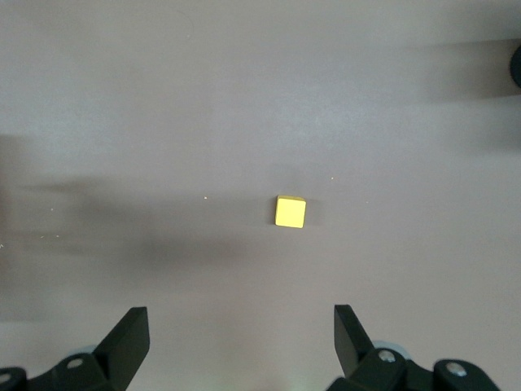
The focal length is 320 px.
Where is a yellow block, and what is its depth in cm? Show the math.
Location: (289, 212)
Edge pixels: (274, 210), (305, 213)
Size in the image = sqrt((305 - 274)^2 + (213 - 210)^2) = 31 px
Physical size: about 5.6 cm
Distance from the camera = focal length * physical size / size in the image = 320 * 5.6 / 31 = 57.8 cm
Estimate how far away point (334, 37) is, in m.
0.564
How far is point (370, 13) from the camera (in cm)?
55.5
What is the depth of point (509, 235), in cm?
60.7
